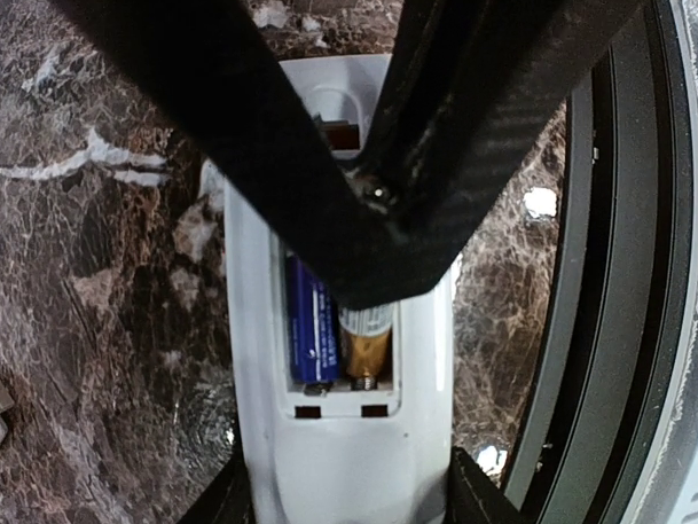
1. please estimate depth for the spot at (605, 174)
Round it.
0.10 metres.
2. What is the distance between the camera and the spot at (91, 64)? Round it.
0.09 metres.
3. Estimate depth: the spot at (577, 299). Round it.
0.10 metres.
